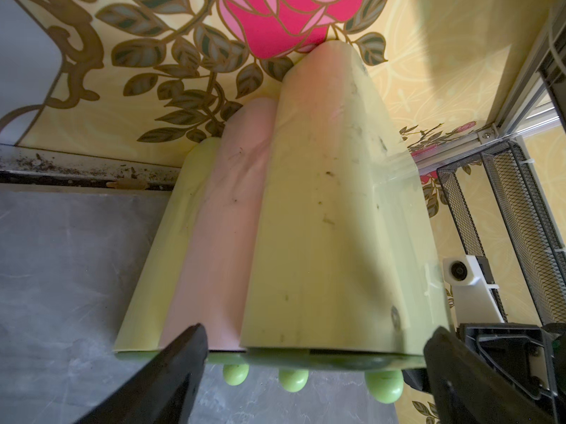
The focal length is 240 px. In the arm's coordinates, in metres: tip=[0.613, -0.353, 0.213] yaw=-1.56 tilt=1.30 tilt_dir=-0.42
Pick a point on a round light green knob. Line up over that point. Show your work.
Round light green knob: at (385, 383)
Spot straight below the gripper: (313, 339)
Error right in the image ≈ 0.081 m
Error up in the image ≈ -0.015 m
Image right, in the arm's axes = (cos(yaw), sin(yaw)) = (cos(-1.56), sin(-1.56)) = (0.011, -1.000)
Image up, in the arm's axes = (-sin(yaw), cos(yaw)) = (1.000, 0.011)
Move = error right × image right + error up × image up = 0.081 × (0.011, -1.000) + (-0.015) × (1.000, 0.011) = (-0.014, -0.081) m
New position = tip + move = (0.613, -0.353) + (-0.014, -0.081) = (0.599, -0.434) m
Distance to move = √((-0.014)² + (-0.081)²) = 0.082 m
Lined up already (within 0.02 m)? 0.082 ≥ 0.02, so no
